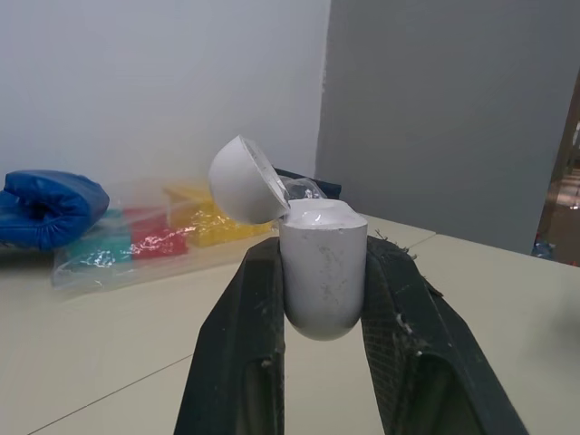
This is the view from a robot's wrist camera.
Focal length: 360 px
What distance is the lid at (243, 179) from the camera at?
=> Roughly 0.078 m.
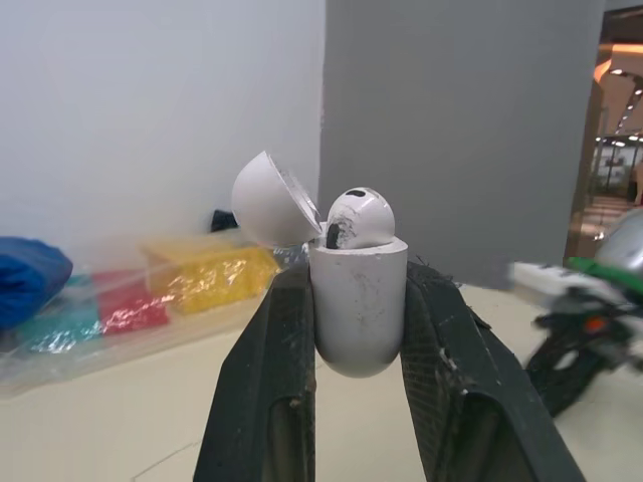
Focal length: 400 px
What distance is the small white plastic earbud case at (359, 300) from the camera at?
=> Roughly 0.076 m.
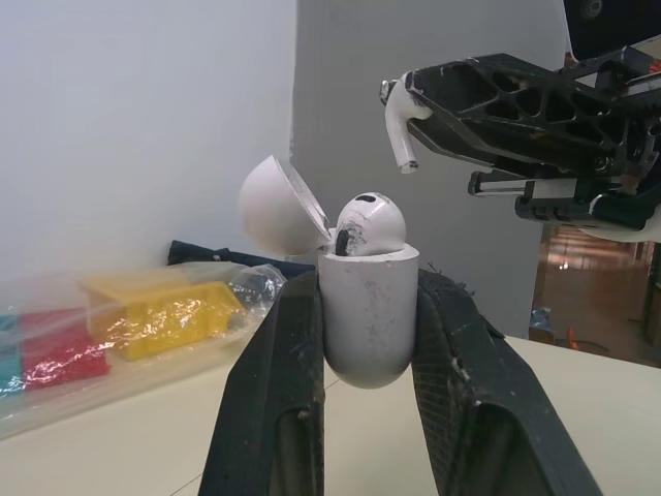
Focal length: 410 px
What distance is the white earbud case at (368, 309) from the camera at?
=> Roughly 0.078 m.
